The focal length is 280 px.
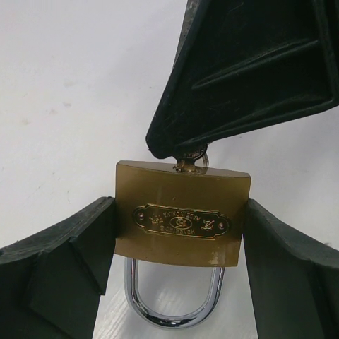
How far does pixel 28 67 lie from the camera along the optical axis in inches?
13.48

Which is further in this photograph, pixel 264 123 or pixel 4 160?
pixel 4 160

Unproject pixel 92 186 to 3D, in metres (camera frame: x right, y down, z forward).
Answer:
(-0.072, 0.016, 0.265)

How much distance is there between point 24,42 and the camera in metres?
0.363

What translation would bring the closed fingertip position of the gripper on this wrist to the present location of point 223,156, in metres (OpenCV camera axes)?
(0.049, -0.030, 0.128)

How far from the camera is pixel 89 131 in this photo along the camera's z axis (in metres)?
0.296

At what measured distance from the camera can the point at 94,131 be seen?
29.5 cm

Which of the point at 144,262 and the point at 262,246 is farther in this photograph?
the point at 144,262

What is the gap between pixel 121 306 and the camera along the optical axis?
0.705 feet

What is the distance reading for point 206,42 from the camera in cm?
10.6

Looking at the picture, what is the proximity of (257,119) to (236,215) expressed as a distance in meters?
0.049

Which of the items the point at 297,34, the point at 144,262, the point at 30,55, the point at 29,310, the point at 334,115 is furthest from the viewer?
the point at 30,55

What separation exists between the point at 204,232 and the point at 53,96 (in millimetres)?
260

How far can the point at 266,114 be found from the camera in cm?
11.1

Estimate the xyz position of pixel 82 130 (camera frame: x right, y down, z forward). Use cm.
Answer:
(-9.0, -4.1, 29.6)

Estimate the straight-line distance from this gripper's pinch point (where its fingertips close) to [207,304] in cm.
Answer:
8.3

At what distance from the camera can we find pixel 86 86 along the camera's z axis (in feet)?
1.071

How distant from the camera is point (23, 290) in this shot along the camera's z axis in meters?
0.065

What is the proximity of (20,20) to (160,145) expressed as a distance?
37.4 cm

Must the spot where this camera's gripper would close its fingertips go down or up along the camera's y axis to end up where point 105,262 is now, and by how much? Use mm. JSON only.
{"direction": "down", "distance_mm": 23}

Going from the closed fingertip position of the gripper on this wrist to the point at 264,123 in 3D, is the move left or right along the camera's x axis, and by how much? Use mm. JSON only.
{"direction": "right", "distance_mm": 33}

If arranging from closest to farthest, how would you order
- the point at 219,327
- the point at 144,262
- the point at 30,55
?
the point at 219,327
the point at 144,262
the point at 30,55

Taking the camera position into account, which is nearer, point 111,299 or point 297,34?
point 297,34

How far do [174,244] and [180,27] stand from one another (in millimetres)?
332

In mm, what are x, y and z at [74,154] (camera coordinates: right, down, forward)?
(-94, -15, 282)

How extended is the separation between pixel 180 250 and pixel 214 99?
0.077 metres

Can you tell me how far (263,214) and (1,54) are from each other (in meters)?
0.379
